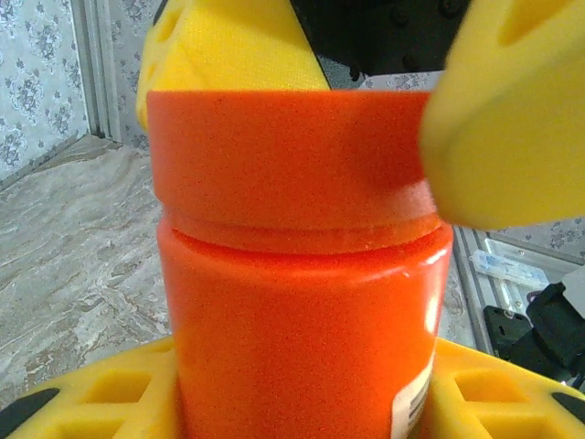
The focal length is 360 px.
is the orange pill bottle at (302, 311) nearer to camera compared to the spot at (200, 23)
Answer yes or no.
Yes.
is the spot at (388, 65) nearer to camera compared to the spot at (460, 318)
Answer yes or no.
Yes.
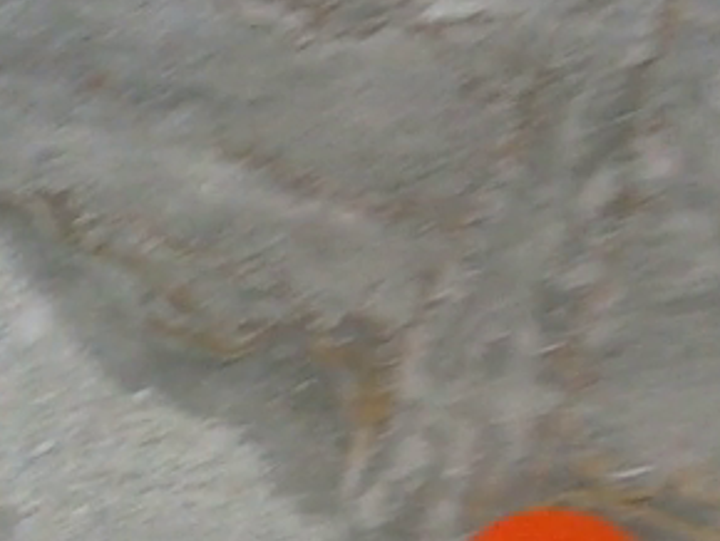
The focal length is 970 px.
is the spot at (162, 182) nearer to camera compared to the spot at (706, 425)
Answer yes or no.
No.
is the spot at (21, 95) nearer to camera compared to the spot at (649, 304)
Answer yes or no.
No.
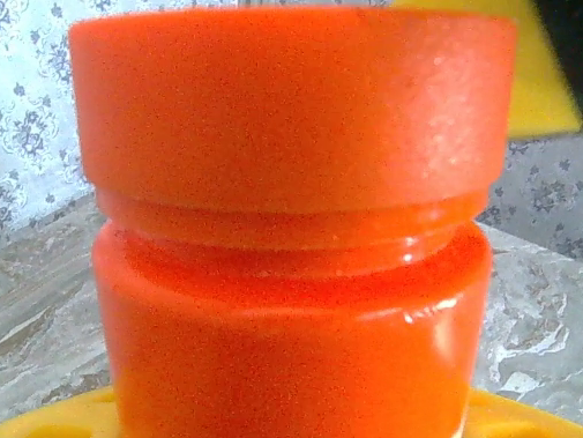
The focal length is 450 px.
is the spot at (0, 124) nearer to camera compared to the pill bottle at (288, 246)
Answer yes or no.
No.
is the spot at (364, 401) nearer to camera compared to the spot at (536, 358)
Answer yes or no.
Yes.
